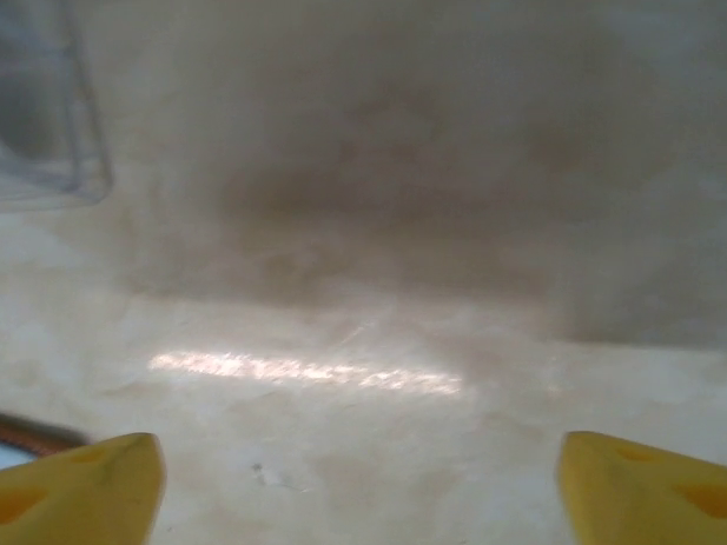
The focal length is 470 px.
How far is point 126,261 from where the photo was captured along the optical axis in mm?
123

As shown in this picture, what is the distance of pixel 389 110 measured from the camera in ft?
0.34

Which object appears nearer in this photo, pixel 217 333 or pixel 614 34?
pixel 614 34

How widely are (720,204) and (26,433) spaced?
20.2cm

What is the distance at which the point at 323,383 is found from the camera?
0.13 m

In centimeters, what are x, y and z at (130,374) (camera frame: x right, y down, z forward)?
(-6.8, 3.0, 13.4)

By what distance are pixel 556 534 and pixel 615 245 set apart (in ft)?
0.29

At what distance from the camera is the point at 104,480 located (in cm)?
7.3

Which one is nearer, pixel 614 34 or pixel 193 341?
pixel 614 34

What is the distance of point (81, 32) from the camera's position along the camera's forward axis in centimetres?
10.6

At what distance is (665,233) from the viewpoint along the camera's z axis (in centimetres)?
10.6

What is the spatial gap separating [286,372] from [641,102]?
4.19 inches

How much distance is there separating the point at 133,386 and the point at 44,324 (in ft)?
0.10

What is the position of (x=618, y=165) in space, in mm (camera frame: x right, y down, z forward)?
(56, -24, 103)

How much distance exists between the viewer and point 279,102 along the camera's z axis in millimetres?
107

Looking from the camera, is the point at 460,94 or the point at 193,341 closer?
the point at 460,94

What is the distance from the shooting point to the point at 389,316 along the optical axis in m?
0.12

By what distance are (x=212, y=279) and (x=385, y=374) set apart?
0.173 ft

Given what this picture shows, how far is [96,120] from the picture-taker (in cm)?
11.2

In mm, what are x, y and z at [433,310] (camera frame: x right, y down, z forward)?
(18, 10, 118)

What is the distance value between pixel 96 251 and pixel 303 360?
0.06 meters
